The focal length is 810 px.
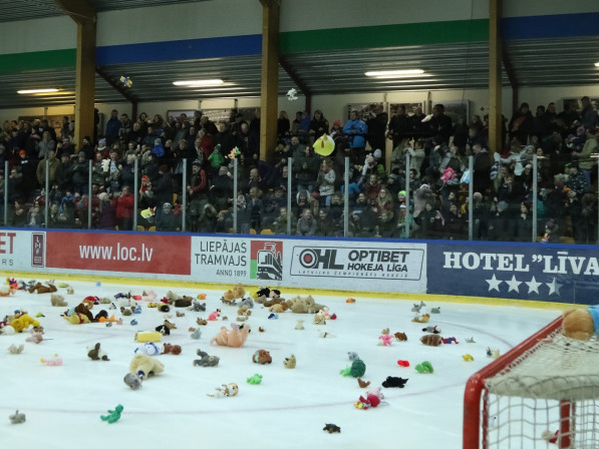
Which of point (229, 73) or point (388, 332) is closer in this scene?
point (388, 332)

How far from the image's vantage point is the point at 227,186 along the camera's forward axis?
1443 cm

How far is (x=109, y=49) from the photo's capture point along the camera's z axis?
20.0m

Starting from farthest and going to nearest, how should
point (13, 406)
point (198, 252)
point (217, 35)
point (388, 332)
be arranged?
1. point (217, 35)
2. point (198, 252)
3. point (388, 332)
4. point (13, 406)

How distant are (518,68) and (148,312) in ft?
37.2

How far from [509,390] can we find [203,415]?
3.00 meters

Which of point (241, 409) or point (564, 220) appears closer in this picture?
point (241, 409)

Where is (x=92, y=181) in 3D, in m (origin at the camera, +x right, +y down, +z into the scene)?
(-3.98, -0.82, 15.59)

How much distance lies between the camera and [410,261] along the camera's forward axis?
1312 centimetres

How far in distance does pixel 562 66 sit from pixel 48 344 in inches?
551

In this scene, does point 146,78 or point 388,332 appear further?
point 146,78

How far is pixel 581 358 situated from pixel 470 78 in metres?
17.0

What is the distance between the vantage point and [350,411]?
5068 millimetres

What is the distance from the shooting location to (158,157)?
15790 millimetres

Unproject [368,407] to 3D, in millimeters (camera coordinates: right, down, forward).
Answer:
(435, 1151, 5133)

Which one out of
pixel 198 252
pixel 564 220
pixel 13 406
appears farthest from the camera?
pixel 198 252

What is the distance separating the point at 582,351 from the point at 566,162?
31.5 feet

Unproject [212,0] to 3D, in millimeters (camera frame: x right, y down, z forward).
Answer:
(-2031, -5216, 18910)

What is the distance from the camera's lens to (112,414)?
4.66 m

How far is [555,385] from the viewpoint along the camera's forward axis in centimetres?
219

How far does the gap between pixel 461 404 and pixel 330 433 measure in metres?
1.24

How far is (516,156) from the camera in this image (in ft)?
40.9

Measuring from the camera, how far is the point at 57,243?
1629 centimetres
